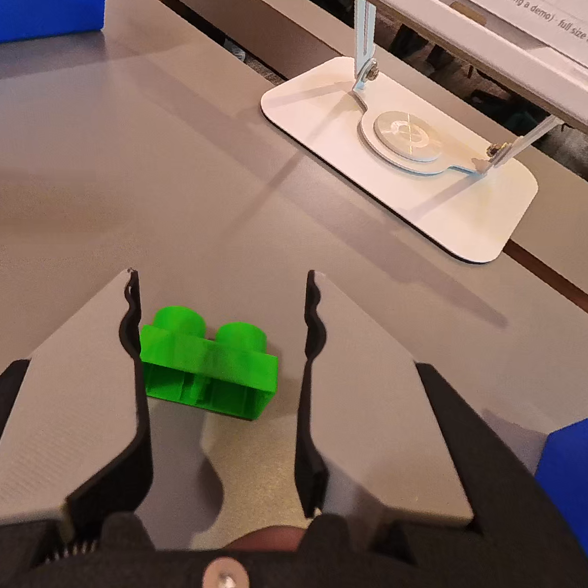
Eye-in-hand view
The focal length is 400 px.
Say whether the point at 466,496 is located less than 100 mm from the camera that shot this.
[1] Yes [2] No
Answer: 1
Is the distance from the camera to the point at 193,127 greater than the distance to the point at 187,544?
[1] Yes [2] No
Answer: 1
Which of the point at 140,490 and the point at 9,232 is the camera farther from?
[1] the point at 9,232 [2] the point at 140,490
Answer: 1
Need depth of the point at 460,7 from the camera.
[1] 1141 mm [2] 386 mm [3] 663 mm [4] 224 mm
Answer: 4
What's the range from the camera to the point at 389,38?
[1] 2402 mm [2] 4474 mm
Answer: 1
